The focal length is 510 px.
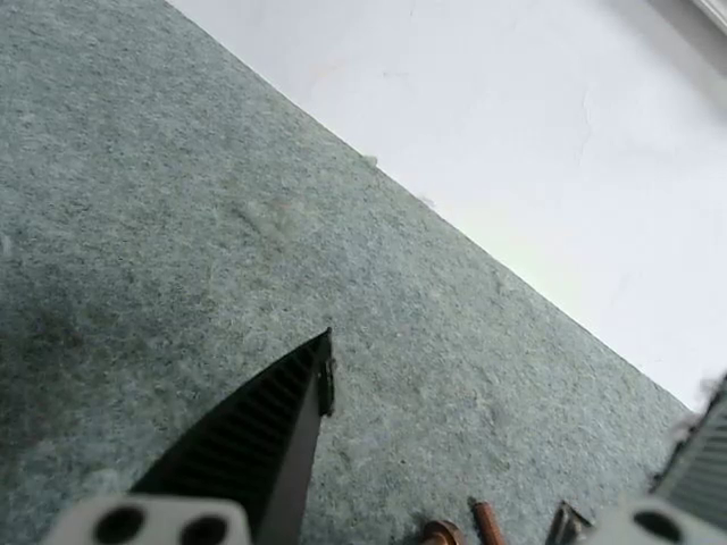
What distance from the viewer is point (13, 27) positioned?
0.290m

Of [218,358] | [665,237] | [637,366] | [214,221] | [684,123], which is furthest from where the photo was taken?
[637,366]

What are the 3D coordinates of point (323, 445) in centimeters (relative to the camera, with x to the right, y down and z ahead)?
(-1.9, 8.0, 23.5)

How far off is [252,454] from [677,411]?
0.545m

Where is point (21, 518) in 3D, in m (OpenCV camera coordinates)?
(-0.104, 0.075, 0.153)

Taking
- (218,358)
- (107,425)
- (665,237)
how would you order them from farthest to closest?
(665,237), (218,358), (107,425)

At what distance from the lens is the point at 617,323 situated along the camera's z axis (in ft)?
1.622

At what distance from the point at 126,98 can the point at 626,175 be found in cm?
37.5

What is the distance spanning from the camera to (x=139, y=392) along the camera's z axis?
7.87 inches

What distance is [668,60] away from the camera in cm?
37.3

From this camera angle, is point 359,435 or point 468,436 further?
point 468,436

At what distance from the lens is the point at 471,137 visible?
0.430 meters

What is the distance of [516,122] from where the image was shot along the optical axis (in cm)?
41.6

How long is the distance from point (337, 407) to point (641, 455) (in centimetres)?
29.2

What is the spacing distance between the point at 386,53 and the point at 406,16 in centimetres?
3.1

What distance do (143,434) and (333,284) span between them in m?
0.148

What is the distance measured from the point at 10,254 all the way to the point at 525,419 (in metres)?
0.306

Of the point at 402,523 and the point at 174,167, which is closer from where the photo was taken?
the point at 402,523

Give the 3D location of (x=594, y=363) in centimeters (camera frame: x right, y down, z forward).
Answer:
(20.9, 8.4, 46.5)

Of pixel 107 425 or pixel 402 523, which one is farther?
pixel 402 523

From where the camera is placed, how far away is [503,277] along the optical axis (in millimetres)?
467

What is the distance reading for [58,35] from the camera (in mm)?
310

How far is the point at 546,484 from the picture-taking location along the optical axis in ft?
1.033
